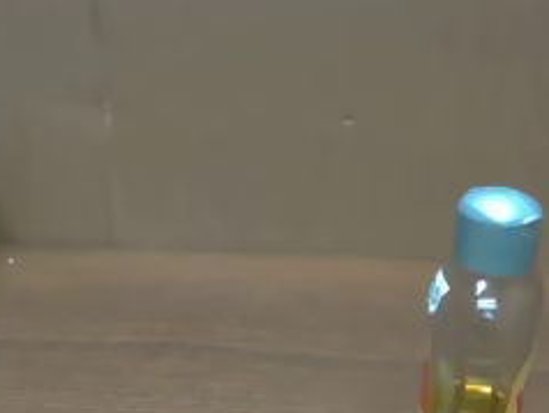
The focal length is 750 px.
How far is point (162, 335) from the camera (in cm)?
51.1
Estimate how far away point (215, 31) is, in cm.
56.4
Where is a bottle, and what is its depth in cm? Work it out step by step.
Pixel: (487, 282)
Edge pixels: (426, 368), (524, 380)
Size in pixels = √((524 - 426)² + (380 - 368)²) = 99 px
Actual size ≈ 3.7 cm
Depth = focal length · actual size / size in pixels = 750 · 3.7 / 99 = 28.0 cm
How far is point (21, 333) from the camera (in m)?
0.51
